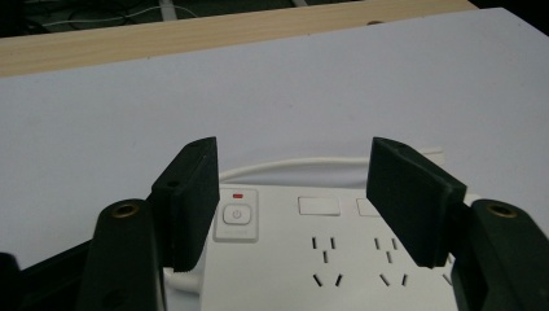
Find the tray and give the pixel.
No tray in view, so I can't say.
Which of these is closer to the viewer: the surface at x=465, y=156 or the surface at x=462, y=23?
the surface at x=465, y=156
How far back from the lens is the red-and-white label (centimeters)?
I can't find the red-and-white label in this picture.
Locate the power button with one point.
x=236, y=215
